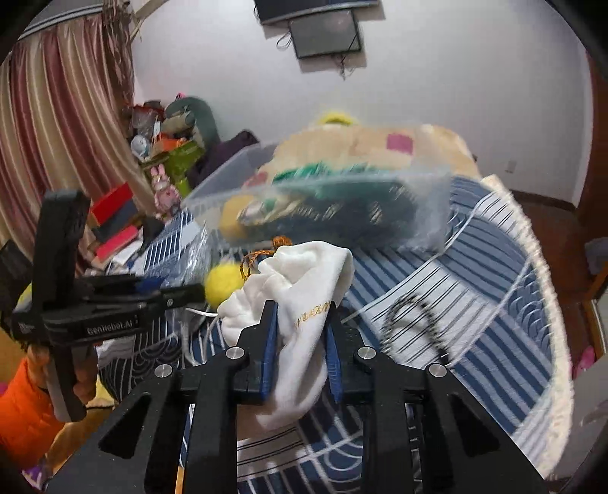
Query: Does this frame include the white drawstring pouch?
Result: yes
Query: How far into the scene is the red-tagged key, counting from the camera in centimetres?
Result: I don't see a red-tagged key.
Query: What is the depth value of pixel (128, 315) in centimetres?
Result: 11.9 cm
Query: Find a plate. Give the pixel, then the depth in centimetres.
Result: There isn't a plate in this view.
